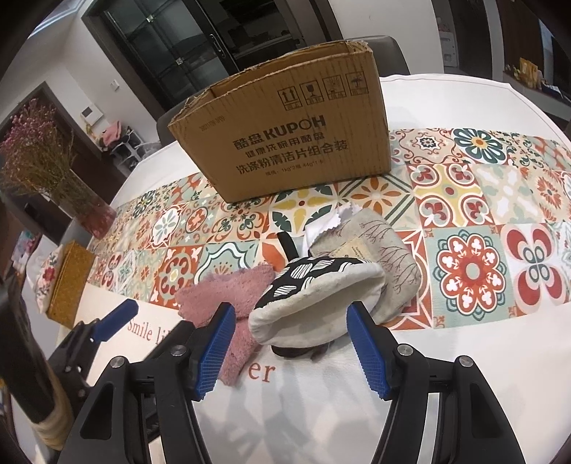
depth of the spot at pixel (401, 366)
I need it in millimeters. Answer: approx. 65 mm
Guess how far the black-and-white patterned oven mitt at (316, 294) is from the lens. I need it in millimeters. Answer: approx. 138 mm
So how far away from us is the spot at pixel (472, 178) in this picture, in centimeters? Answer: approx. 19.7 cm
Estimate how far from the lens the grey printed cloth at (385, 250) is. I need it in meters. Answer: approx. 0.170 m
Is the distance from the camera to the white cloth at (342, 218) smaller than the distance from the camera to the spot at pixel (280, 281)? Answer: no
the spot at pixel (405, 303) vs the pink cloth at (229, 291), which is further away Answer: the pink cloth at (229, 291)
